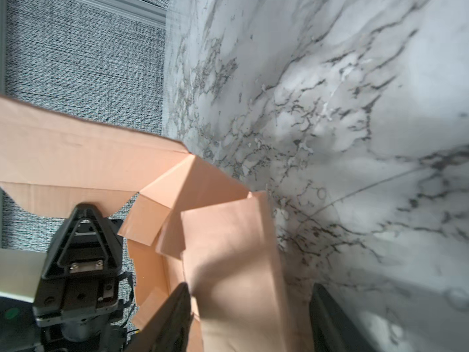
### What forward distance along the gripper's axis separates the fingertips from the paper box near (x=41, y=162)?
(1) 6.4 centimeters
(2) 3.3 centimeters
(1)

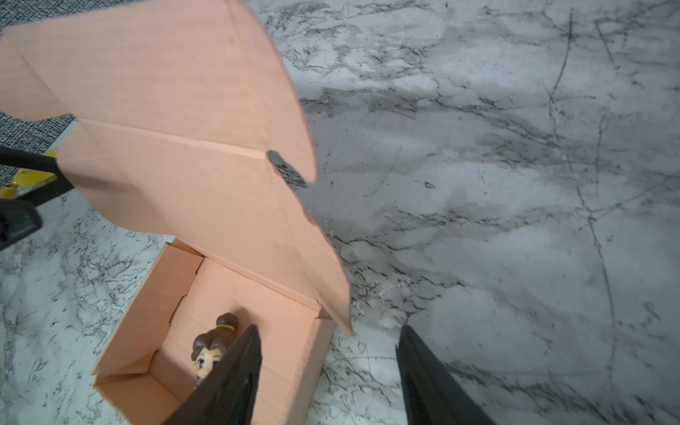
### What forward distance along the gripper's axis separates the fingertips from the small doll figurine near (x=213, y=343)?
(1) 7.2 centimeters
(2) 4.5 centimeters
(2)

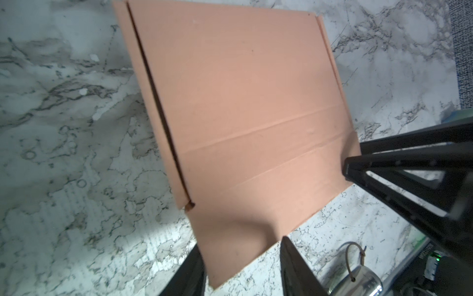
### What forward distance along the gripper's axis separates the fingertips from the cardboard near (x=235, y=69)?
(1) 13.9 centimeters
(2) 7.2 centimeters
(3) 26.9 centimeters
(4) 3.7 centimeters
(4)

